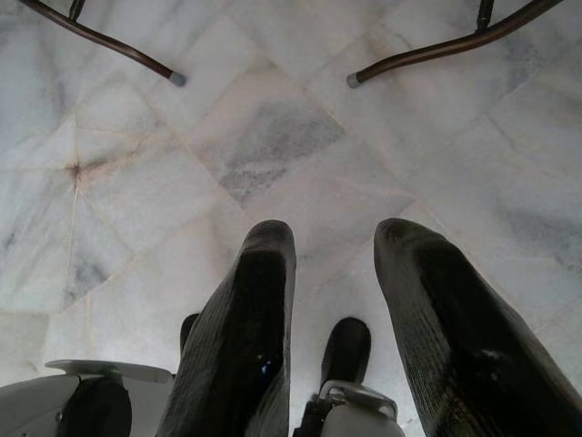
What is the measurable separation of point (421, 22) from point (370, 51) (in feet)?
0.379

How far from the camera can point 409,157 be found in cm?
68.0

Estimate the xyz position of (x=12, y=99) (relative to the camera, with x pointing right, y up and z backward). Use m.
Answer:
(-0.702, 0.287, -0.918)

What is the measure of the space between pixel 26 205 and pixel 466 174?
94.4 cm

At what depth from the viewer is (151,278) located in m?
0.735

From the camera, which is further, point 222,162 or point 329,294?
point 222,162

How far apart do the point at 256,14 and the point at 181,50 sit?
0.192 metres

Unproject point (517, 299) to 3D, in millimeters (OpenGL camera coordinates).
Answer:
(376, -141, -605)

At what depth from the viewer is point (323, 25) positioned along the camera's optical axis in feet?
2.557

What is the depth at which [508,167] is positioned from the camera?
64.4cm

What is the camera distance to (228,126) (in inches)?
30.40

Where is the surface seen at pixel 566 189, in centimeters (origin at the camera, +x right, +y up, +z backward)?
(46.8, 4.1, -62.0)

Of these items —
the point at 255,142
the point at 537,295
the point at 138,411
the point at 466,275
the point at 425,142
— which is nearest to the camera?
the point at 466,275

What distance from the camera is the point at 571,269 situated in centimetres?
59.7

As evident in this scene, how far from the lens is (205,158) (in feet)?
2.518

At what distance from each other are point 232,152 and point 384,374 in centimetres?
50.5

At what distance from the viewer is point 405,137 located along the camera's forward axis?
0.690 m

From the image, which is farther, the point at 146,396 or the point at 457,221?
the point at 457,221

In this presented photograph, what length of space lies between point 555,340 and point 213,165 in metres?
0.681

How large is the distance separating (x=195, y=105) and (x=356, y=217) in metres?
0.428

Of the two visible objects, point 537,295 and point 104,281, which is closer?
point 537,295

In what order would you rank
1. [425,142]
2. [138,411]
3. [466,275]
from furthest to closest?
[425,142], [138,411], [466,275]

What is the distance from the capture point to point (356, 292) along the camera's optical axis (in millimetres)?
651
